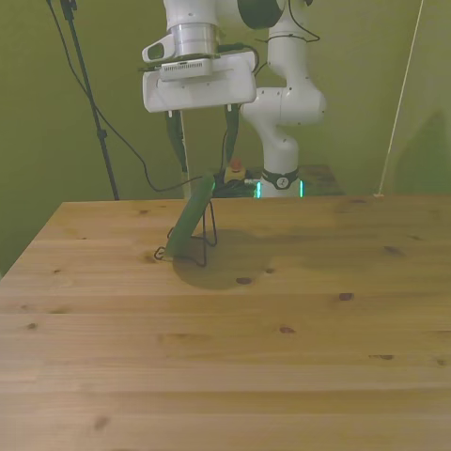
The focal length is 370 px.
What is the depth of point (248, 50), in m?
0.599
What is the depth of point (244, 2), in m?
0.601
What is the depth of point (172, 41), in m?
0.588
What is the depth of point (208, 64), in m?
0.606
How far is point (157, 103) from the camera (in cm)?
64.4
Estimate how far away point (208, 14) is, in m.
0.580
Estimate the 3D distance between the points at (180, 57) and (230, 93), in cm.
10.0
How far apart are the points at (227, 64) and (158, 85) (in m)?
0.128
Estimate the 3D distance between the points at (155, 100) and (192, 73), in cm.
8.0
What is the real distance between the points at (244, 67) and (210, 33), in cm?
7.5
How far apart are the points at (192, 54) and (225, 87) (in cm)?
7.3
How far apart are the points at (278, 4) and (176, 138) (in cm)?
28.1
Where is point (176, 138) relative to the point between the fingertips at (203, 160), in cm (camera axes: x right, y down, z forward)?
-4.9, -3.7, -1.0
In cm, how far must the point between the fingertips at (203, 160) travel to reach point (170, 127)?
8.3
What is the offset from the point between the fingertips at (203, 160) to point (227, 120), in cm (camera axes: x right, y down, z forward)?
4.5, -6.1, -4.1
